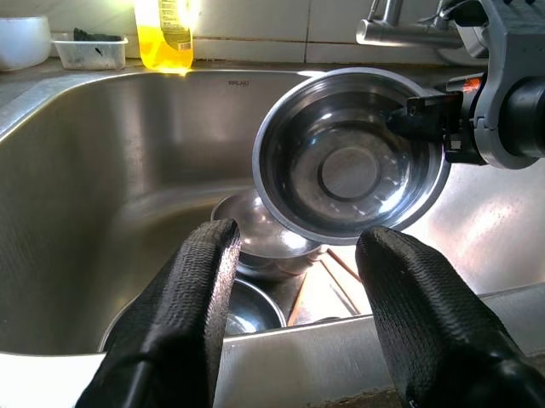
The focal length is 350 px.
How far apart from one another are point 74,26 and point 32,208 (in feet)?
1.129

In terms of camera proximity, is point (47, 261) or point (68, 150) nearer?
point (47, 261)

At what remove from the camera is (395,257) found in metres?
0.078

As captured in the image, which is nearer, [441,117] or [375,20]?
[441,117]

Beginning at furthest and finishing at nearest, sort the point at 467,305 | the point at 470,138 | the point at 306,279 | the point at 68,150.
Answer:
1. the point at 306,279
2. the point at 68,150
3. the point at 470,138
4. the point at 467,305

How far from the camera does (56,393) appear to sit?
0.301 ft

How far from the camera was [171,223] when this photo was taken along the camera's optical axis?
47.9cm

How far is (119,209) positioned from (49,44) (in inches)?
8.73

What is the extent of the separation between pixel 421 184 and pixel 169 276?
22.9 cm

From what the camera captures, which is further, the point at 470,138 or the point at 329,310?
the point at 329,310

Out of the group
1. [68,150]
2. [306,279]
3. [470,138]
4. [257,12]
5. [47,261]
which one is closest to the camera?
[470,138]

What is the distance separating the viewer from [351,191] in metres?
0.278

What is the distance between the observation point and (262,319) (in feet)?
1.137

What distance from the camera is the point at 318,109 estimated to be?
0.906 ft

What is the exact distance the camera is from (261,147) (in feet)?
0.864

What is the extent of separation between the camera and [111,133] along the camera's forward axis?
418 millimetres

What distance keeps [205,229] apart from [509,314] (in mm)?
118

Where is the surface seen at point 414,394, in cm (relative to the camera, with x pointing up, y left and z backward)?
(-3.6, -2.6, -6.6)

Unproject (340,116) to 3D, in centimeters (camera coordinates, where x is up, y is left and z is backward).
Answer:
(6.9, -4.9, -27.8)

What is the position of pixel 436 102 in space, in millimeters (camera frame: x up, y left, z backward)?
(64, -99, -219)

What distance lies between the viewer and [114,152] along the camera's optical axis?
42.5 centimetres

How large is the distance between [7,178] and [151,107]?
0.256 m

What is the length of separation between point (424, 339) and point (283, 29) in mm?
565
